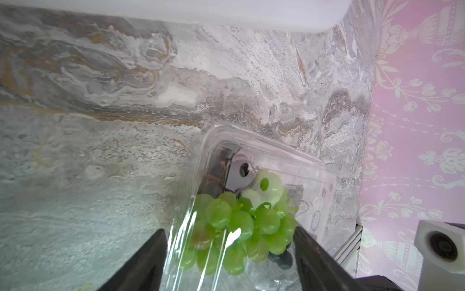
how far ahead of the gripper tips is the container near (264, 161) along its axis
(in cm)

Approximately 12.1 centimetres

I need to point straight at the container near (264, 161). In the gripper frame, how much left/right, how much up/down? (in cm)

4.4 centimetres right, 3.0 centimetres down

